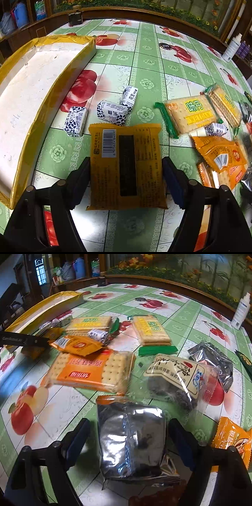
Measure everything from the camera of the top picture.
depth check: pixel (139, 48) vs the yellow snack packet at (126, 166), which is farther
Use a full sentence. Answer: Between the yellow snack packet at (126, 166) and pixel (139, 48), the one that lies farther from the camera is pixel (139, 48).
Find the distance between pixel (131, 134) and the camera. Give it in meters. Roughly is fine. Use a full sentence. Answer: The camera sees pixel (131, 134) at a depth of 0.12 m.
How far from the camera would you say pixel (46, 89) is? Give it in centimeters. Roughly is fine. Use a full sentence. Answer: Pixel (46, 89) is at a depth of 16 cm.
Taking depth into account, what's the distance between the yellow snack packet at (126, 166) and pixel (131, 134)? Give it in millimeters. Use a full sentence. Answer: A straight line from the yellow snack packet at (126, 166) to pixel (131, 134) would be 33 mm long.
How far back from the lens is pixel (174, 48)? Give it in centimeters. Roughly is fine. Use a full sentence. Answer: Pixel (174, 48) has a depth from the camera of 27 cm.
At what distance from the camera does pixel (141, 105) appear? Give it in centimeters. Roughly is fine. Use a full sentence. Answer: The estimated depth of pixel (141, 105) from the camera is 16 cm.
